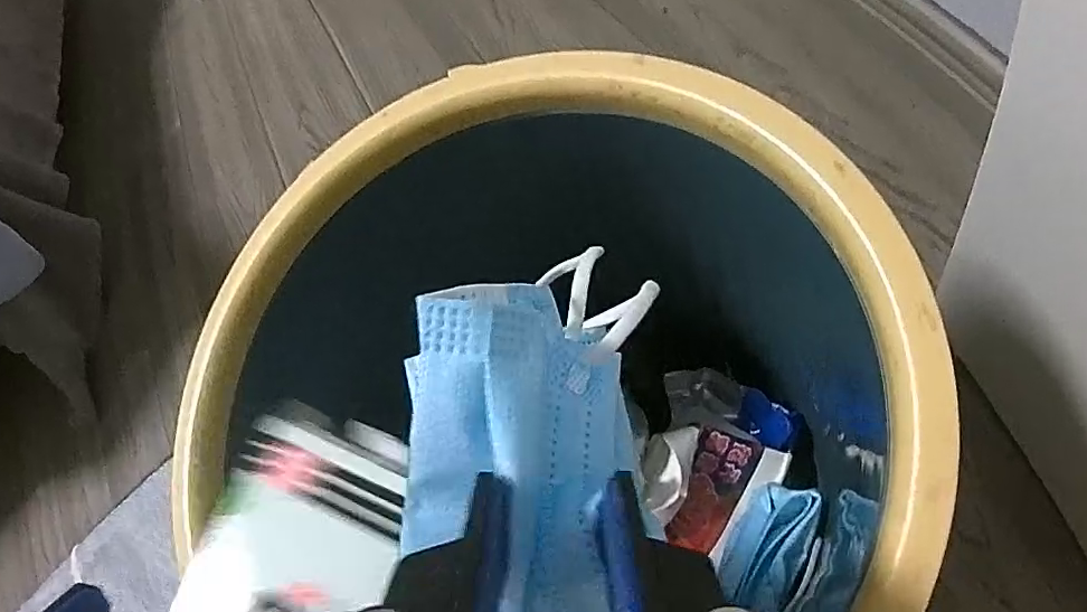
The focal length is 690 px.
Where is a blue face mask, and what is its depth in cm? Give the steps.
Position in the image: (516, 394)
Opposite edges: (409, 436), (634, 465)
Size in pixels = sqrt((634 - 409)**2 + (465 - 436)**2) = 227 px
Physical size ~ 4.5 cm
Distance from the camera = focal length * physical size / size in pixels = 690 * 4.5 / 227 = 13.7 cm
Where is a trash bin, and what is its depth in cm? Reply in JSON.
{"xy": [329, 263], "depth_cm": 26.6}
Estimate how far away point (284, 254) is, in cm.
25.1
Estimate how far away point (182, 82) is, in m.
0.84
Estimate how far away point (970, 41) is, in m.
0.37
